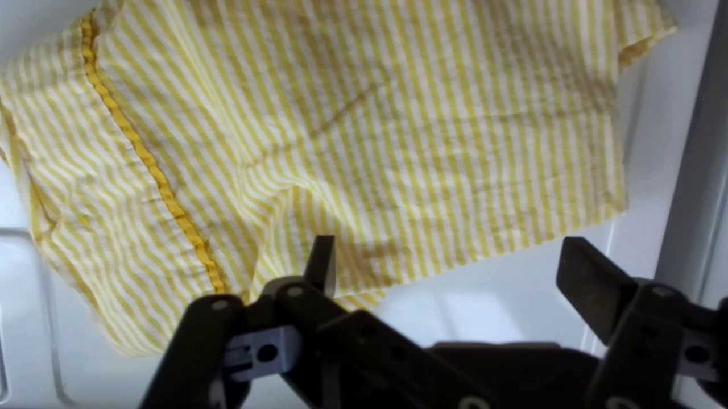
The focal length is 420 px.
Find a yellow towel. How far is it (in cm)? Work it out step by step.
Pixel: (431, 125)
Edge pixels: (15, 178), (624, 178)
Size in pixels = 624 - 15 = 609 px
Real size ≈ 36.5 cm
Depth = focal length · real size / size in pixels = 420 · 36.5 / 609 = 25.2 cm
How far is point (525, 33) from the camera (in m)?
0.228
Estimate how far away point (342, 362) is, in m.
0.091
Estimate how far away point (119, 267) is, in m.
0.263
